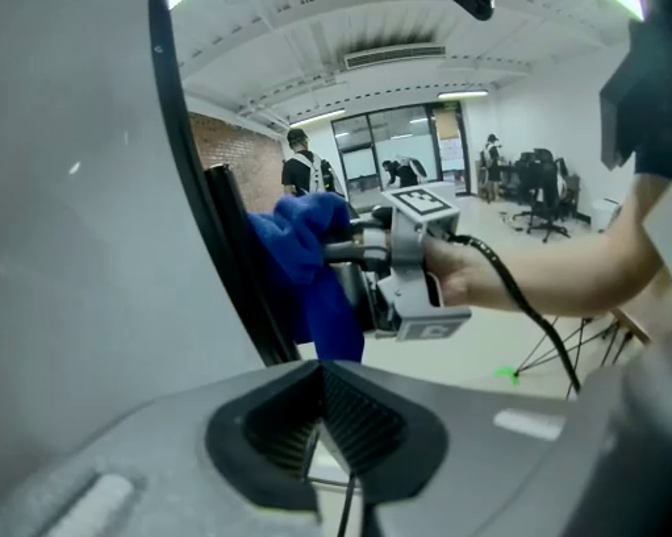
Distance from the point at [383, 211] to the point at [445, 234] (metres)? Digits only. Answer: 0.067
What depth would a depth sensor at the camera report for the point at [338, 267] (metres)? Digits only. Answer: 0.186
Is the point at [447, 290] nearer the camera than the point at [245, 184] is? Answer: yes
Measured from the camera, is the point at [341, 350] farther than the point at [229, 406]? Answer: yes
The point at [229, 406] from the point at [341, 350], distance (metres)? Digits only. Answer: 0.131
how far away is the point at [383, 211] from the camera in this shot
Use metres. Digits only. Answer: 0.196
